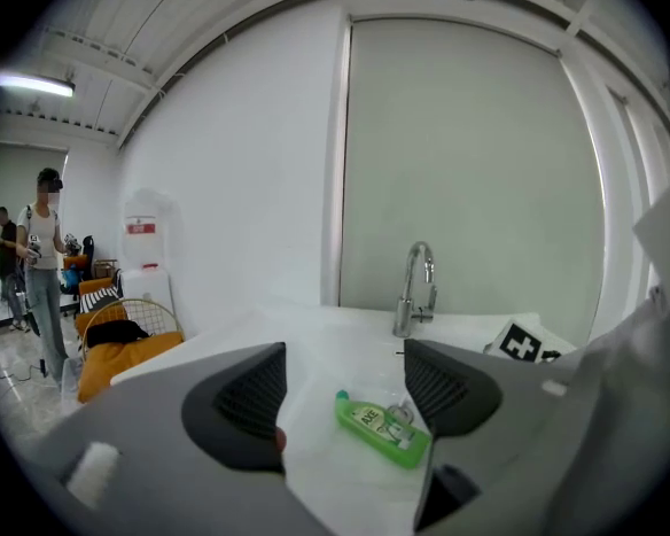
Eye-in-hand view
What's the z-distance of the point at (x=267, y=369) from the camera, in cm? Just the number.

7.2

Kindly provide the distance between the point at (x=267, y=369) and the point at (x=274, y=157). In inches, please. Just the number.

26.9

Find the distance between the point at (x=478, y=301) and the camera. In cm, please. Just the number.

55.1

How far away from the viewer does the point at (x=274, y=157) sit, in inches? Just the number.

21.7

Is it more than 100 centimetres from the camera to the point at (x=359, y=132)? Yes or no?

no

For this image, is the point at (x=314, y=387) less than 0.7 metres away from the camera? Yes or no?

yes

